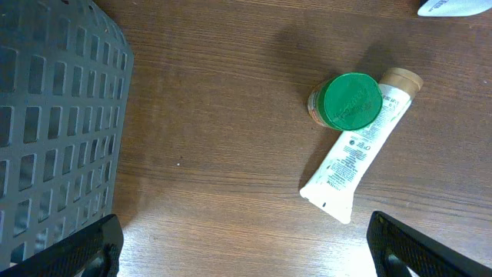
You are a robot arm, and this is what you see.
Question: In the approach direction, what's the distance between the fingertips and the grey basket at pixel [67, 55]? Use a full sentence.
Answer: Along the tool axis, the grey basket at pixel [67, 55] sits beyond the tool tip by 14.1 cm.

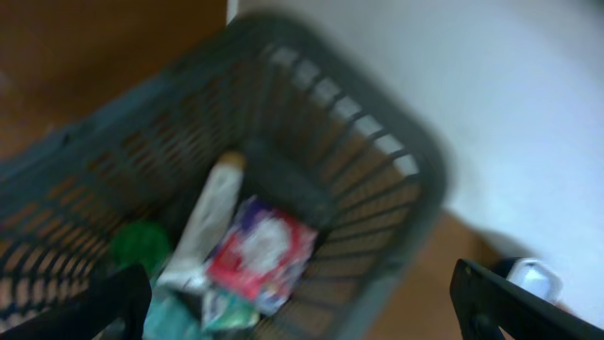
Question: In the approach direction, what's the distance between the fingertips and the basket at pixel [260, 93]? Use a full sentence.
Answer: Along the tool axis, the basket at pixel [260, 93] sits beyond the tool tip by 39.3 cm.

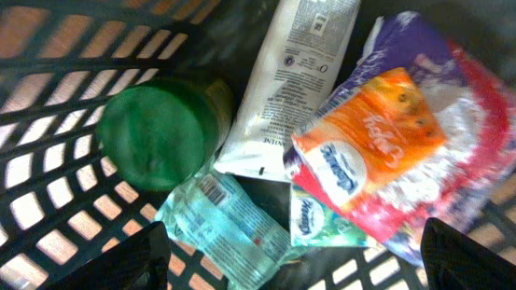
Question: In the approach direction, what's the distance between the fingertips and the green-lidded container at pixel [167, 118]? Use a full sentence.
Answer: Along the tool axis, the green-lidded container at pixel [167, 118] sits beyond the tool tip by 8.3 cm.

